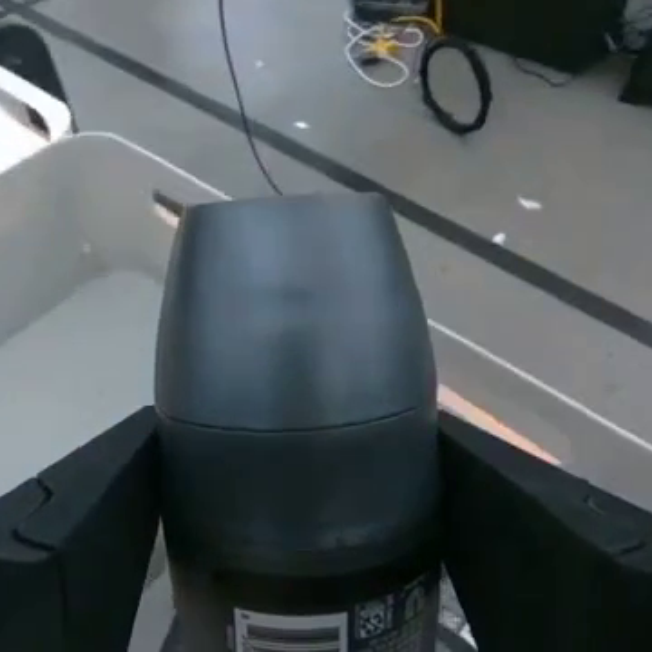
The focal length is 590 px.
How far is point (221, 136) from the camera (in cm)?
185.9
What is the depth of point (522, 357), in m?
1.320
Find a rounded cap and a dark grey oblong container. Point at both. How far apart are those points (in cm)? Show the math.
Rounded cap: at (297, 272), depth ≈ 8.4 cm
Dark grey oblong container: at (297, 326), depth ≈ 8.2 cm
Offset in the image plane ≈ 0.8 cm
Depth offset = 8.4 − 8.2 = 0.2 cm
Straight-line distance = √(offset in the image plane² + depth offset²) = √(0.8² + 0.2²) = 0.8 cm
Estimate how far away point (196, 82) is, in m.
2.025
